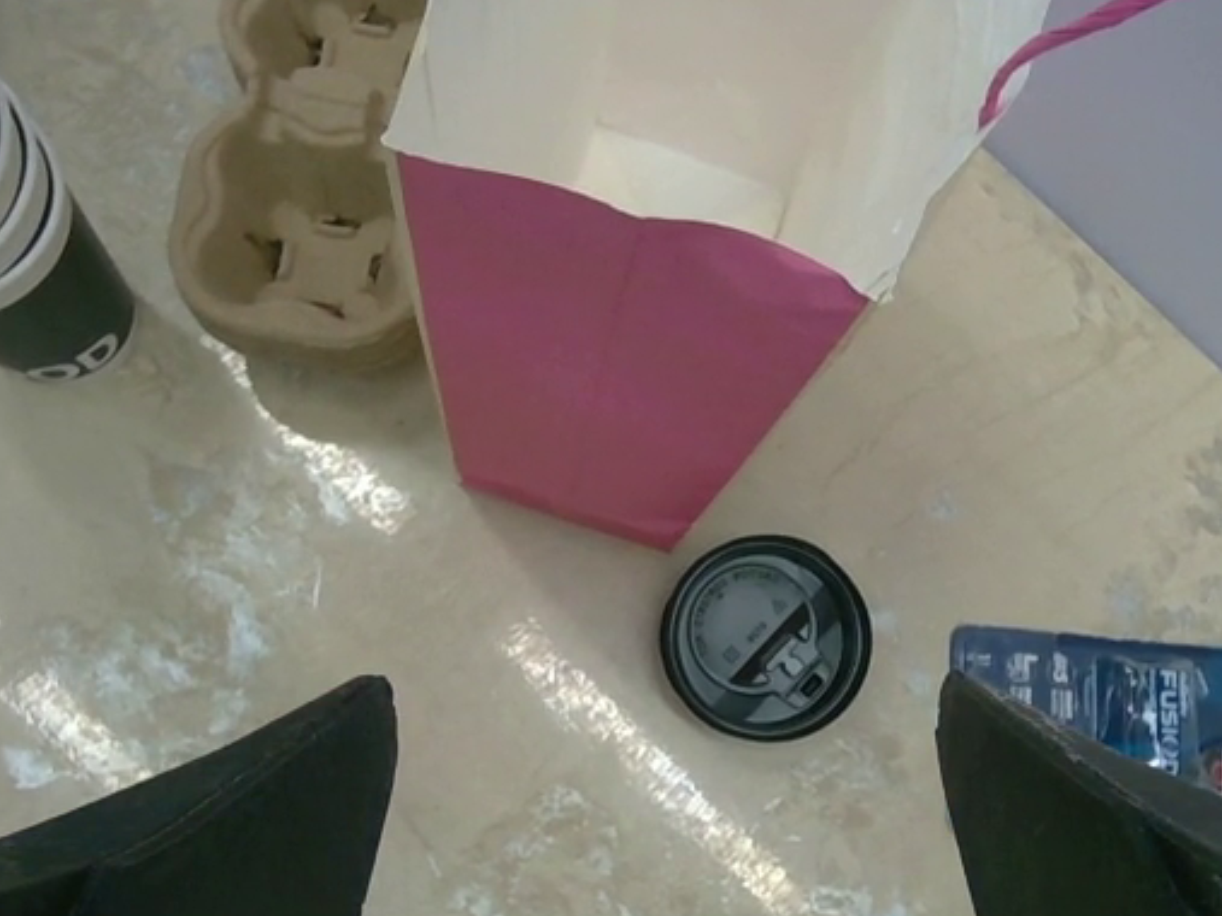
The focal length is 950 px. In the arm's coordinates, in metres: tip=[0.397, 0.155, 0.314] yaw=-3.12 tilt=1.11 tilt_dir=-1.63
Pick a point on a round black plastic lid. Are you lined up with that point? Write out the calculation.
Round black plastic lid: at (765, 625)
Where the gripper would land if lowered straight down: (568, 764)
Error right in the picture ≈ 0.086 m
Error up in the picture ≈ 0.061 m
Picture right, in the arm's axes = (cos(yaw), sin(yaw)) = (cos(-3.12), sin(-3.12)) = (-1.000, -0.022)
Picture up, in the arm's axes = (-sin(yaw), cos(yaw)) = (0.022, -1.000)
Move = error right × picture right + error up × picture up = 0.086 × (-1.000, -0.022) + 0.061 × (0.022, -1.000) = (-0.085, -0.063) m
Goal = tip + move = (0.397, 0.155) + (-0.085, -0.063) = (0.312, 0.092) m
Length of the move = √((-0.085)² + (-0.063)²) = 0.106 m
Lined up (within 0.02 m)? 0.106 ≥ 0.02, so no
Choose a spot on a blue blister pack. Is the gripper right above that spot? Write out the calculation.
Blue blister pack: at (1215, 717)
Where the gripper would land if lowered straight down: (568, 764)
Error right in the picture ≈ 0.330 m
Error up in the picture ≈ 0.023 m
Picture right, in the arm's axes = (cos(yaw), sin(yaw)) = (cos(-3.12), sin(-3.12)) = (-1.000, -0.022)
Picture up, in the arm's axes = (-sin(yaw), cos(yaw)) = (0.022, -1.000)
Move = error right × picture right + error up × picture up = 0.330 × (-1.000, -0.022) + 0.023 × (0.022, -1.000) = (-0.329, -0.030) m
Goal = tip + move = (0.397, 0.155) + (-0.329, -0.030) = (0.068, 0.125) m
Length of the move = √((-0.329)² + (-0.030)²) = 0.330 m
Lined up (within 0.02 m)? 0.330 ≥ 0.02, so no
